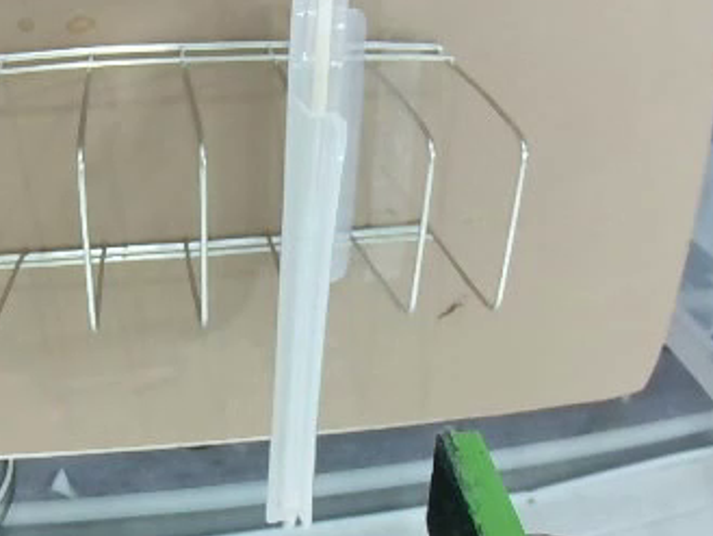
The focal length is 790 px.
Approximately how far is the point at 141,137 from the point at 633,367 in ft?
0.982

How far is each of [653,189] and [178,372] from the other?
257 mm

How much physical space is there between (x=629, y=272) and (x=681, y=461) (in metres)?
1.670

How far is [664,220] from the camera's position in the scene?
1.304 feet

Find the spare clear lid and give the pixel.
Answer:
(317, 192)

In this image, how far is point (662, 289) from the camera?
1.373ft

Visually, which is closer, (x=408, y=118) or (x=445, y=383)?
(x=408, y=118)

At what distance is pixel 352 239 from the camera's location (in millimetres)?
366

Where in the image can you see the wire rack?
(74, 200)

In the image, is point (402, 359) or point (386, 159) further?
point (402, 359)

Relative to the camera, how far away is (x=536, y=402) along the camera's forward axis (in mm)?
432

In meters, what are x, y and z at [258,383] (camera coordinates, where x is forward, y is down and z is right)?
(0.388, 0.057, -0.048)

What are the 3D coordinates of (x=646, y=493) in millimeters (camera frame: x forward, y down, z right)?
(1774, 531, 716)

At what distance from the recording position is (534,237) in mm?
383

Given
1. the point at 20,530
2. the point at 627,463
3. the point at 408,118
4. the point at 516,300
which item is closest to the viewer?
the point at 408,118

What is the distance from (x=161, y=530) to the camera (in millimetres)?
1593

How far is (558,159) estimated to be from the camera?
368 millimetres

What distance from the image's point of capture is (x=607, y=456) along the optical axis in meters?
1.816

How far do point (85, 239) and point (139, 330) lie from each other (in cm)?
6.0
